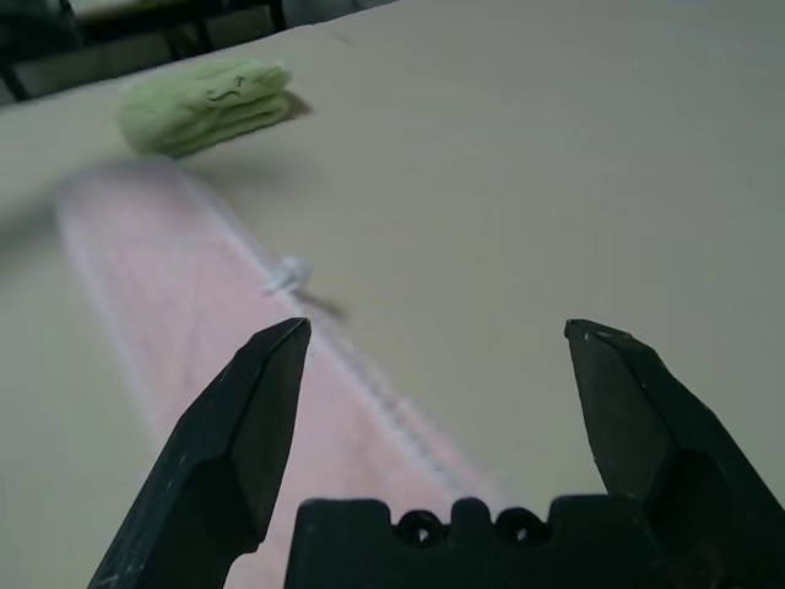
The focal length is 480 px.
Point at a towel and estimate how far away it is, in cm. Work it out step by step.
Position in the image: (176, 113)
Endpoints: (120, 127), (284, 86)
Size in the image = sqrt((284 - 120)^2 + (127 - 86)^2) = 169 px
Real size: about 17.5 cm
Distance from the camera = focal length * real size / size in the image = 480 * 17.5 / 169 = 49.7 cm
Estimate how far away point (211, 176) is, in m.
0.46
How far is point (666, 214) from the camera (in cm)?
38.9
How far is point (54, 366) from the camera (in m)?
0.30
